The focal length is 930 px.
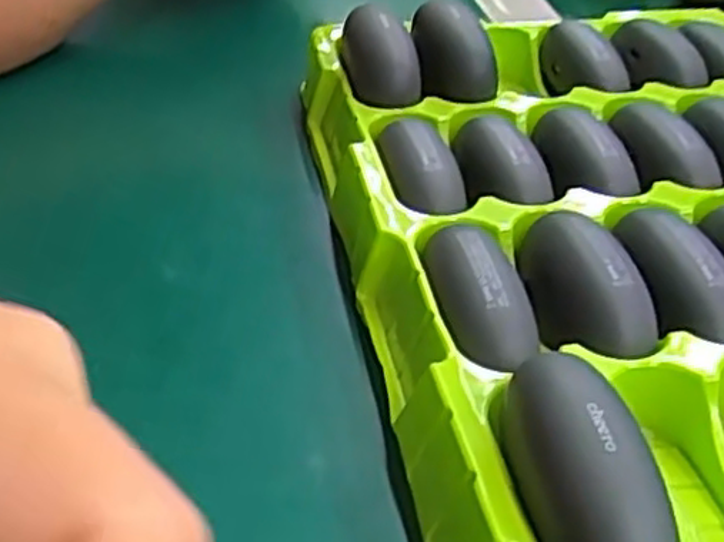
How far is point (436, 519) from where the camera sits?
8.45 inches

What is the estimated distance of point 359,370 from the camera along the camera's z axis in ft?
0.911

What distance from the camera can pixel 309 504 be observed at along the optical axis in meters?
0.238

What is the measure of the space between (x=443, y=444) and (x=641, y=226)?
10.8 centimetres

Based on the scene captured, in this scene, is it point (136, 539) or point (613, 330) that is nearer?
point (136, 539)

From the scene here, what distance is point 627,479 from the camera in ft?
0.619

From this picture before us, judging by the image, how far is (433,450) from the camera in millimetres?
227

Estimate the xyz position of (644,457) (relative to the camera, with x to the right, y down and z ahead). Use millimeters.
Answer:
(57, 38, 189)

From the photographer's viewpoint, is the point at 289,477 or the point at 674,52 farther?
the point at 674,52

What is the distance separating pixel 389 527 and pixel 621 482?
65mm

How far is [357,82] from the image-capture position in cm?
36.4

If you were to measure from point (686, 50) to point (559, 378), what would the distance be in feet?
0.759

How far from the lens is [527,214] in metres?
0.296

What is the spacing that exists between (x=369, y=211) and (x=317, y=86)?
0.102 meters

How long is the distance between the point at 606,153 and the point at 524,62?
0.115 meters

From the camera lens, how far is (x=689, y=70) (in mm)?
385

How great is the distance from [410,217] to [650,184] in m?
0.083

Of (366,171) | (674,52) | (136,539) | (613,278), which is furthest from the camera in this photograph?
(674,52)

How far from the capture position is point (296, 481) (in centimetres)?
24.3

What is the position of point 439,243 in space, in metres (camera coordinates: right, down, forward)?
(0.023, -0.008, 0.282)

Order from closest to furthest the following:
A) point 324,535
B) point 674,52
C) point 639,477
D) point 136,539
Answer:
point 136,539
point 639,477
point 324,535
point 674,52

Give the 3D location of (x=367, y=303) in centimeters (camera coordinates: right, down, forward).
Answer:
(0.2, 1.0, 29.3)

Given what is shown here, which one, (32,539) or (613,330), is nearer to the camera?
(32,539)
